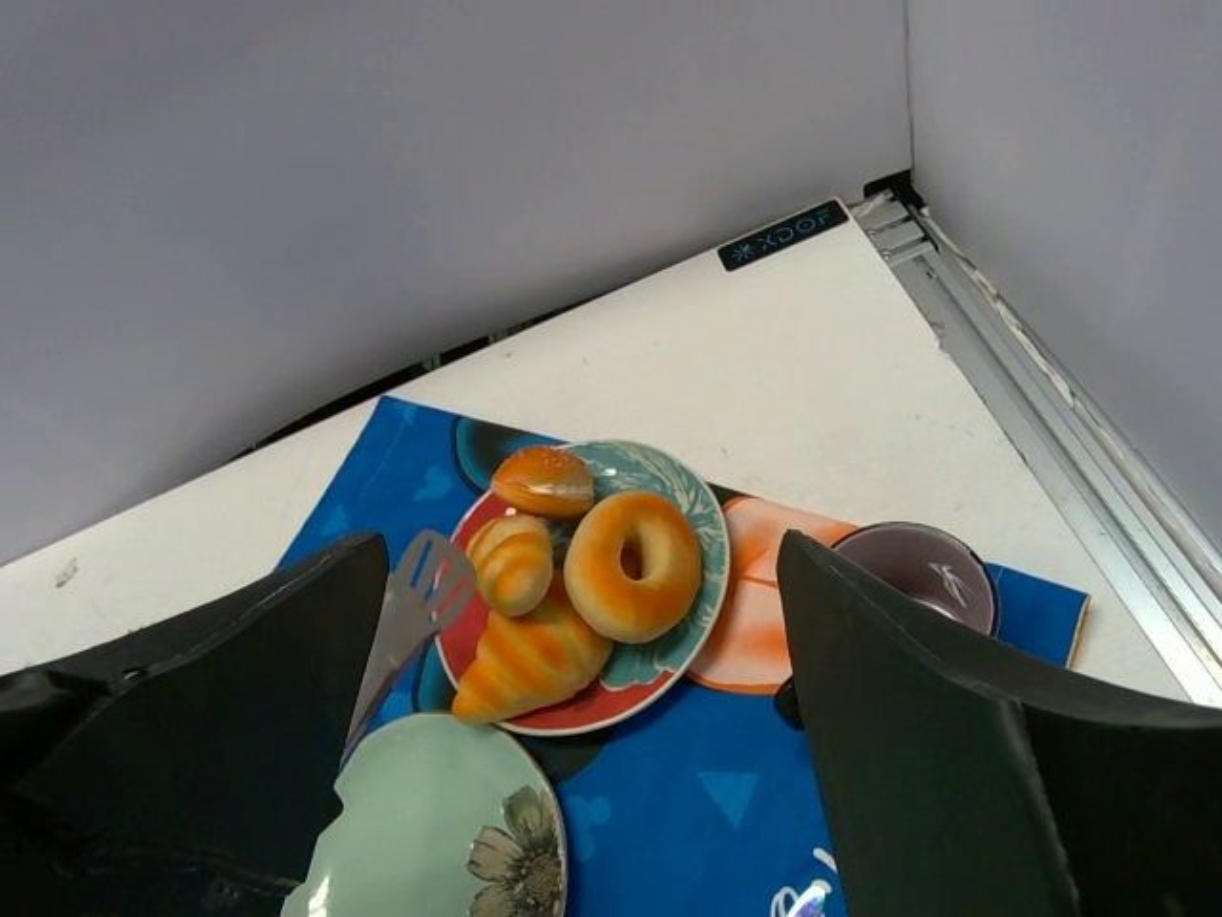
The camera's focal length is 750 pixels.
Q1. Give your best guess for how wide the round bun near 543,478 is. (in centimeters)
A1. approx. 4.9 centimeters

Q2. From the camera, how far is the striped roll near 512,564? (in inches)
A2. approx. 17.4 inches

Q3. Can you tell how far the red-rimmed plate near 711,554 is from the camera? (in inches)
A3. approx. 19.0 inches

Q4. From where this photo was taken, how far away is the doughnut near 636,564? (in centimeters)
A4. approx. 45.9 centimeters

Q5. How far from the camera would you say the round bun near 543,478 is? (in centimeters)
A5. approx. 49.2 centimeters

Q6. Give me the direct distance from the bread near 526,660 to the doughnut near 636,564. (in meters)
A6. approx. 0.087 meters

